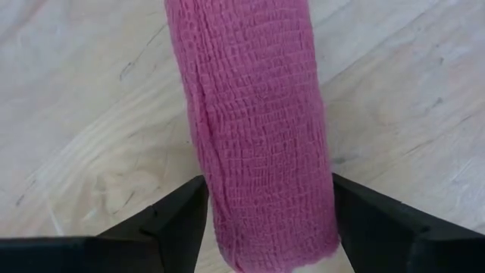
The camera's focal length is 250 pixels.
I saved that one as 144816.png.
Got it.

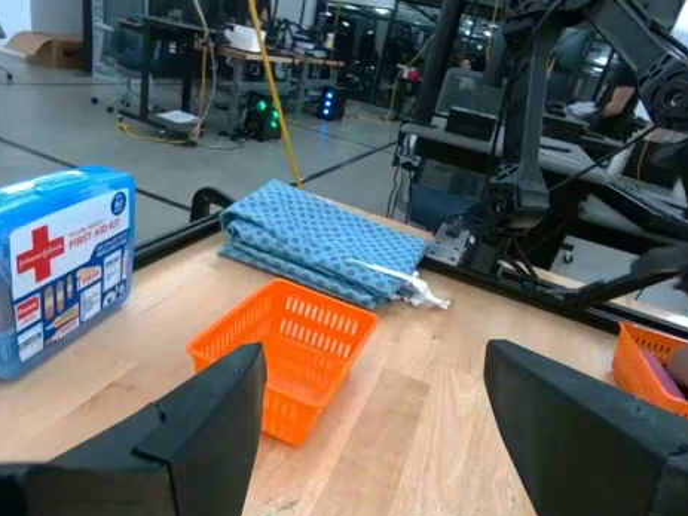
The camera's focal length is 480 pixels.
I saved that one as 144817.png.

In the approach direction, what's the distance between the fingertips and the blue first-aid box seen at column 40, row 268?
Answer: approximately 9.1 inches
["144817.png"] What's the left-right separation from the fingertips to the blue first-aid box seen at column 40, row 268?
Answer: 8.8 inches to the left
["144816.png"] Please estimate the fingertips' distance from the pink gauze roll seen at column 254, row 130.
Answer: approximately 1.4 inches
